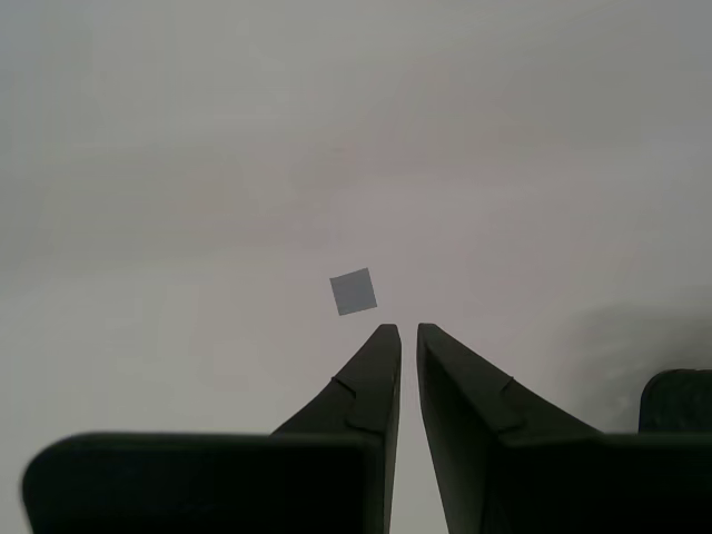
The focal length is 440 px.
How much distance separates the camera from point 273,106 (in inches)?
10.48

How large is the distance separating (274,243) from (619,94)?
234mm

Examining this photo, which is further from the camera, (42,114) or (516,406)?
(42,114)

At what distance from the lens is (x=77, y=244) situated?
0.25 meters

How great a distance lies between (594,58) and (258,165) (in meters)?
0.22

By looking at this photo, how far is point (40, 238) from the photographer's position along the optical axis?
0.25 meters

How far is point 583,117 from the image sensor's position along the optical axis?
0.885ft

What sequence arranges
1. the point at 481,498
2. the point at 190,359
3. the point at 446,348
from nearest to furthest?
the point at 481,498, the point at 446,348, the point at 190,359

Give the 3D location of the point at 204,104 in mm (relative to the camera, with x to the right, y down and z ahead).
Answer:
(-98, -102, 266)

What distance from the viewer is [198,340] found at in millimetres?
243

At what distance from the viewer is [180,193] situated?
0.840ft

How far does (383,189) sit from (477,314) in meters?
0.09

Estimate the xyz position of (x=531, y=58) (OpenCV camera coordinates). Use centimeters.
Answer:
(10.6, -13.5, 27.6)

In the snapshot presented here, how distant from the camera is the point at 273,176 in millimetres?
259

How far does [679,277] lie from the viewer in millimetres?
256

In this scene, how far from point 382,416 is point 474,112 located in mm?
247

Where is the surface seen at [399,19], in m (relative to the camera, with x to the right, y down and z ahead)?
(0.022, -0.161, 0.278)

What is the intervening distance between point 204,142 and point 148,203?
0.159 ft

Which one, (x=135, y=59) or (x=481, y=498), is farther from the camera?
(x=135, y=59)

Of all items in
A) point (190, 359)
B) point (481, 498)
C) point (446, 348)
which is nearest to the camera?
point (481, 498)

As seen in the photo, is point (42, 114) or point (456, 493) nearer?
point (456, 493)

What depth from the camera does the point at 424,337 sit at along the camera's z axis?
0.316 ft

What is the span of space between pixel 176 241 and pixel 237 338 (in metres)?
0.07
